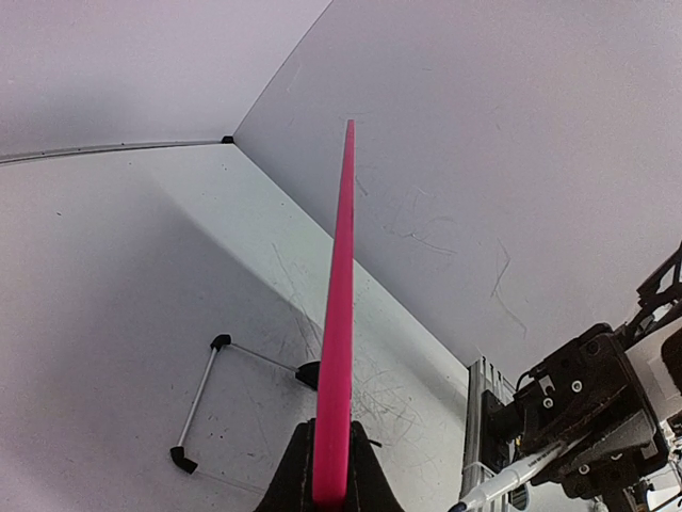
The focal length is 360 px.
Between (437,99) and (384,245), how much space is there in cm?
30.8

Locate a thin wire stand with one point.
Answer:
(198,396)

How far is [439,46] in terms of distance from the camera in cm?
59.5

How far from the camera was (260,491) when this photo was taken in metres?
0.267

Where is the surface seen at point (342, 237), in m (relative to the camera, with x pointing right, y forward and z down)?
(0.004, 0.119, -0.004)

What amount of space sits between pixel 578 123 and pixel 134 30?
0.737 metres

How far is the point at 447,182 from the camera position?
2.164 feet

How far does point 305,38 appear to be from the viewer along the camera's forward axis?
0.677 metres

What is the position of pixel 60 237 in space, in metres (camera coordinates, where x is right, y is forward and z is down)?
(-0.288, 0.310, -0.013)

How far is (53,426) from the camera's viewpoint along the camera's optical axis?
193 millimetres

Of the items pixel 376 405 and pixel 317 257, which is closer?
pixel 376 405

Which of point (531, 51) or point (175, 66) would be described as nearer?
point (175, 66)

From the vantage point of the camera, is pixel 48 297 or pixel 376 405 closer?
pixel 48 297

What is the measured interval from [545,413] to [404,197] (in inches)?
22.12

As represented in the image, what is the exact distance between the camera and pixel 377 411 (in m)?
0.442

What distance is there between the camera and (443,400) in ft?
1.826

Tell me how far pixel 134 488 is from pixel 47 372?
0.114 meters

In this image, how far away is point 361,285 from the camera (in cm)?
67.0
